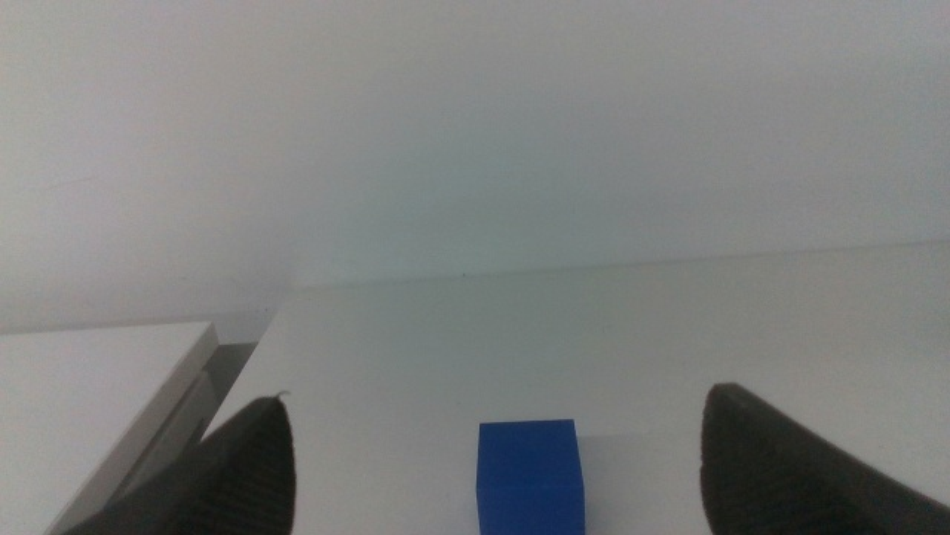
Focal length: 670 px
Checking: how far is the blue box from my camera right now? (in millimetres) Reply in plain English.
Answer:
The blue box sits about 317 millimeters away.
